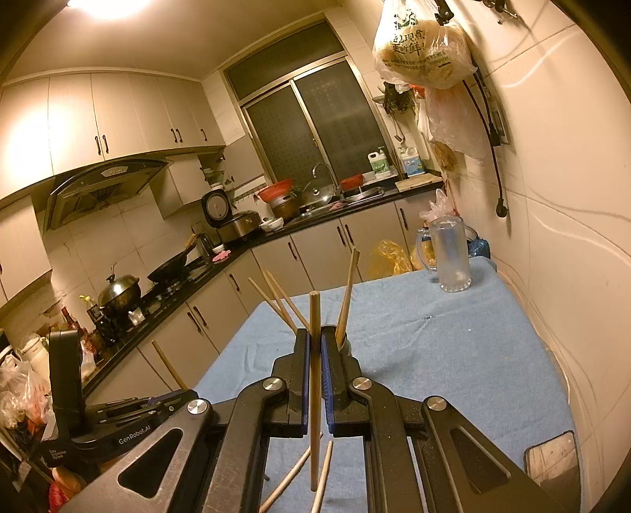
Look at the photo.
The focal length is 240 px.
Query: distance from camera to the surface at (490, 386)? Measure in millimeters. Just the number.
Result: 240
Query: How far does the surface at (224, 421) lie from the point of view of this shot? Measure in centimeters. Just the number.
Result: 6.4
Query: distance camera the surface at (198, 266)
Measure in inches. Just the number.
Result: 68.0
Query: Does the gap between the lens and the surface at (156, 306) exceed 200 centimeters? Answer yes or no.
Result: No.
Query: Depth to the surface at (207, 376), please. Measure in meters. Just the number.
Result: 0.513
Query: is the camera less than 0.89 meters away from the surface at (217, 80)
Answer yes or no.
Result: No.
